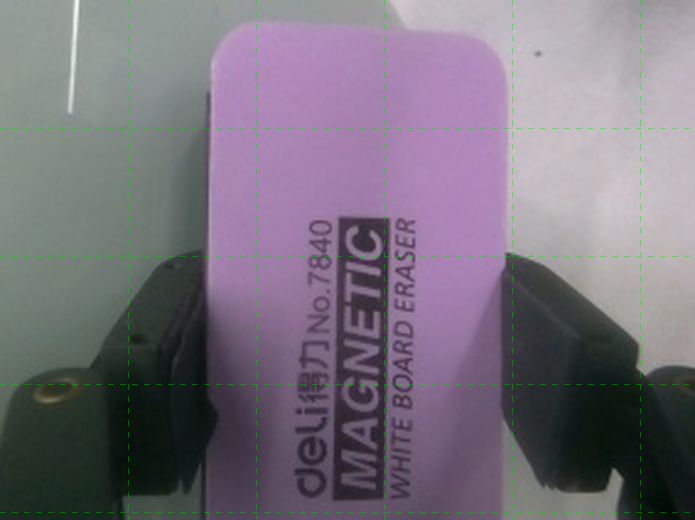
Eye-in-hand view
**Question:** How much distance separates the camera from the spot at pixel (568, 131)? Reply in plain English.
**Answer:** Looks like 22.5 cm.

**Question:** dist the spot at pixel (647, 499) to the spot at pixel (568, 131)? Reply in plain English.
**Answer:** It's about 18.7 cm.

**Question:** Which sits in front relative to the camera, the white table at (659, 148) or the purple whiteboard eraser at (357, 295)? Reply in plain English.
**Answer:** The purple whiteboard eraser is closer to the camera.

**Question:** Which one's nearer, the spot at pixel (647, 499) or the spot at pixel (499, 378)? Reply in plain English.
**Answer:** I'd say the spot at pixel (647, 499).

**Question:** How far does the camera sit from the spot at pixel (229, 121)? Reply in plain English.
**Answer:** 7.8 cm, roughly.

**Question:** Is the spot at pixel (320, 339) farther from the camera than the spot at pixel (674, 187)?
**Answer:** no

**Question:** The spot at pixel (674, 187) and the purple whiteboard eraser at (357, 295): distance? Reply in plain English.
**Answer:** Just about 17.5 cm.

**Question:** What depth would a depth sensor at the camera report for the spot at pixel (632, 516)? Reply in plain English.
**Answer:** 6.6 cm from the camera.

